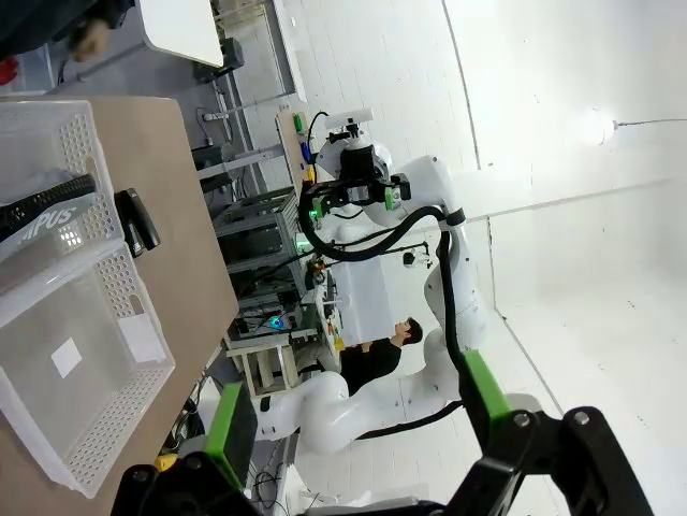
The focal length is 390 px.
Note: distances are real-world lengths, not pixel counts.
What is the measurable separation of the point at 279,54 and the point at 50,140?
287.9cm

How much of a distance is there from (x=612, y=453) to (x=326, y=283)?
2.805 meters

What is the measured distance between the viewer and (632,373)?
7.588 ft

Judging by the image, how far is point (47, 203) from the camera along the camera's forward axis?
0.321 m

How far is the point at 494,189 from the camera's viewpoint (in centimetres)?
358.0

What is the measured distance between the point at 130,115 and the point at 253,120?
10.023 feet

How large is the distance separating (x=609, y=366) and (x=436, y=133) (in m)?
2.551

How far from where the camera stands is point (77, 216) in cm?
45.3

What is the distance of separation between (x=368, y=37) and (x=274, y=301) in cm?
251.5

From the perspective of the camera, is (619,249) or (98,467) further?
(619,249)

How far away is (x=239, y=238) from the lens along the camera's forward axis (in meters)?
2.608

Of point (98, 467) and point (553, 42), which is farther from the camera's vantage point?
point (553, 42)

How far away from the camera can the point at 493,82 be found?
10.553 feet

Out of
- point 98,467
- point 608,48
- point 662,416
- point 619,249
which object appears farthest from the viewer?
point 619,249

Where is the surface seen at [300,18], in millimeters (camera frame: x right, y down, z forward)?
(-430, -2314, 3175)

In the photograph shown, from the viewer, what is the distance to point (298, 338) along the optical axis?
9.217 ft

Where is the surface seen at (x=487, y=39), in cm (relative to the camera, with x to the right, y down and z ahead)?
(133.6, -210.3, 307.2)

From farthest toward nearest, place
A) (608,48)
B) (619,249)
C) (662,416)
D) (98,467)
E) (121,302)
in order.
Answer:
1. (619,249)
2. (608,48)
3. (662,416)
4. (121,302)
5. (98,467)

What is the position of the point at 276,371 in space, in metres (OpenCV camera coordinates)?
(-0.534, 0.831, 2.910)

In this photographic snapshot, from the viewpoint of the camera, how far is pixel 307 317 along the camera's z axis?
8.897 ft

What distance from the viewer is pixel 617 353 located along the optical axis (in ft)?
8.483

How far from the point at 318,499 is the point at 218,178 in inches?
83.57
